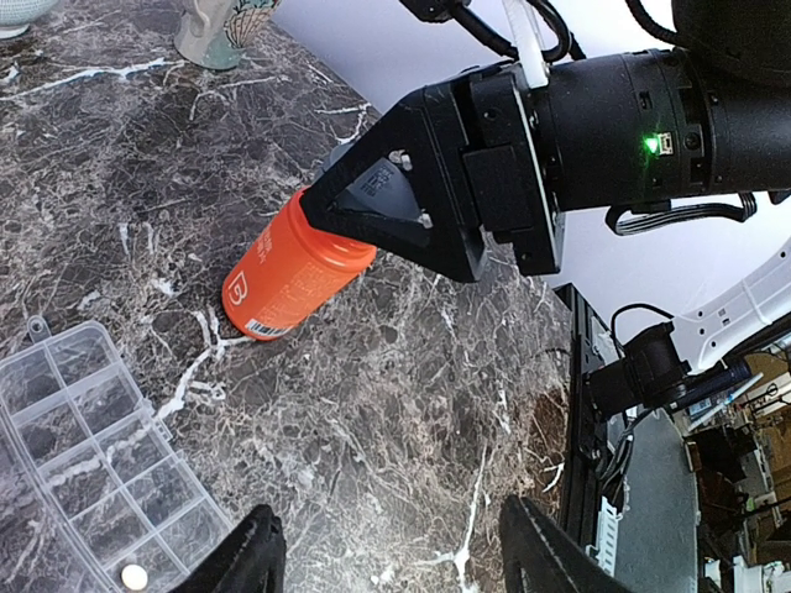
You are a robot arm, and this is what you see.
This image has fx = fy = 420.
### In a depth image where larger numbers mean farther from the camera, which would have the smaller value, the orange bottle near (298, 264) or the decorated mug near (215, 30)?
The orange bottle

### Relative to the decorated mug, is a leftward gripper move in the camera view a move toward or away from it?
Toward

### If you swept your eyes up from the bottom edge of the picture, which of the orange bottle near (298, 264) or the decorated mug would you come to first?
The orange bottle

